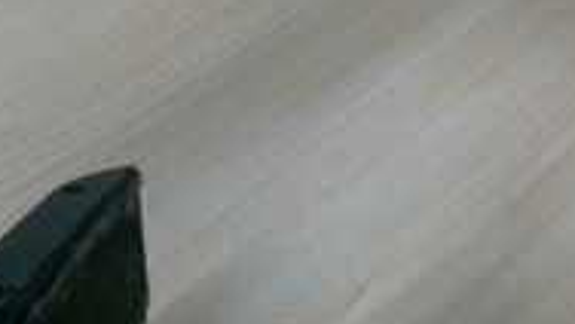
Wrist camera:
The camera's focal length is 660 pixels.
delta depth the surface at column 555, row 41 vs the surface at column 276, row 249, in cm?
=> Around 2.5 centimeters deeper.
Please determine how far apart the surface at column 65, row 77 and the surface at column 341, row 258 are. [cm]
=> Just about 6.9 centimeters.
Estimate depth: the surface at column 490, row 136. [cm]
=> Maybe 13.5 centimeters.
the depth at the surface at column 56, row 139, in cm?
=> Estimated at 13.4 centimeters.
Next, the distance between the surface at column 555, row 41 and the surface at column 276, row 249. [cm]
=> It's about 8.1 centimeters.
If I'm looking through this camera, how far away is the surface at column 65, row 77, in cm?
=> Maybe 14.1 centimeters.
